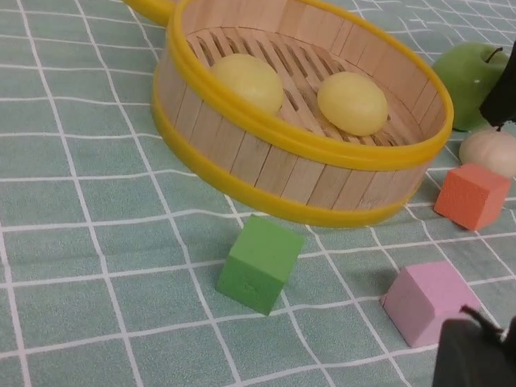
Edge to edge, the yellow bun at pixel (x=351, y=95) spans 5.5cm.
